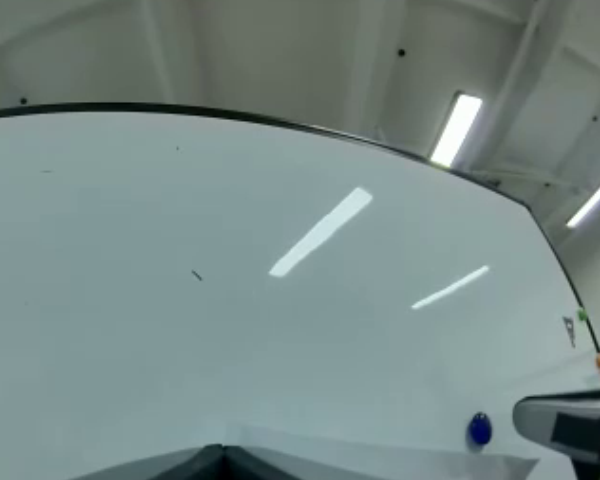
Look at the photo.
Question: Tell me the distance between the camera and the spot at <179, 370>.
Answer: About 16.0cm.

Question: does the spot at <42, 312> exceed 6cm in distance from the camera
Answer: yes

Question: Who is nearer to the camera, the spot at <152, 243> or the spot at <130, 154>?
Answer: The spot at <152, 243> is closer to the camera.

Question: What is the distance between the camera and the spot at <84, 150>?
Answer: Somewhere near 26.2cm.

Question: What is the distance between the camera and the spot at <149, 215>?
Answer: Its depth is about 23.3cm.

